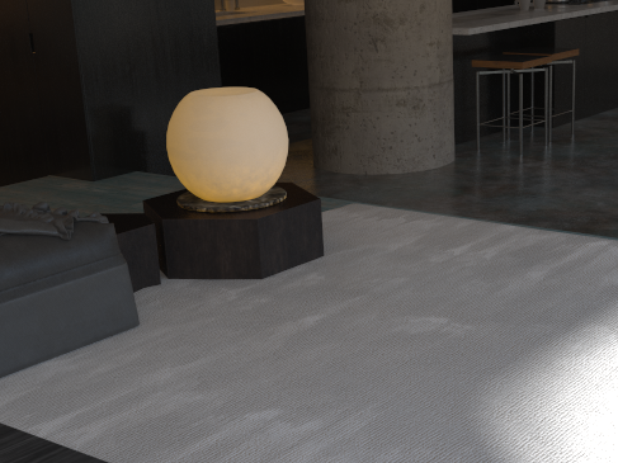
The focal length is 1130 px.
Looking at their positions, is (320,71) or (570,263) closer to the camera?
(570,263)

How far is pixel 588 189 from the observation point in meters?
7.32

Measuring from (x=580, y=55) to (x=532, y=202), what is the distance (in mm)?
3214

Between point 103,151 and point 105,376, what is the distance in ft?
9.77

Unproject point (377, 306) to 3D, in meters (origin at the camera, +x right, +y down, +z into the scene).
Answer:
(0.23, 0.25, 3.78)

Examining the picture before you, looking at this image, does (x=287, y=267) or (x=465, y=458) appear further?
(x=287, y=267)

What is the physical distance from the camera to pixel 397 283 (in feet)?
13.2

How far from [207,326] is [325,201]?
5.90ft

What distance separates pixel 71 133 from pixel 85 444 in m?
3.49

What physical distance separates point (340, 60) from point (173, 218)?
407cm

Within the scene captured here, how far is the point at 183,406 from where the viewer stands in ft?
10.0

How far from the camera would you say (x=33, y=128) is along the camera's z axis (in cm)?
633

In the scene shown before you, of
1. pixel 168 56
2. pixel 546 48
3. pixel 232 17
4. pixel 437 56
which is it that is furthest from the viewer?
pixel 232 17

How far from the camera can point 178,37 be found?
6441 mm

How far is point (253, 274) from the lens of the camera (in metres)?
4.17

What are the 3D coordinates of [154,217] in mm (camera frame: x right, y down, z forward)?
(-581, -50, 4328)

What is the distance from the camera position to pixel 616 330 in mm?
3419

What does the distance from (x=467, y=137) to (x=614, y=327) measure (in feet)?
19.3

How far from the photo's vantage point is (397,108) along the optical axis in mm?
8006

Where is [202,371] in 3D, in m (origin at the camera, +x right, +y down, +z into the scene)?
(-0.31, 0.41, 3.31)

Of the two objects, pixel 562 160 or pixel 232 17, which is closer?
pixel 562 160

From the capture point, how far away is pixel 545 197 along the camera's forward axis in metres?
7.18

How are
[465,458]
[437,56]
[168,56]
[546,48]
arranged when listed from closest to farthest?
[465,458], [168,56], [437,56], [546,48]
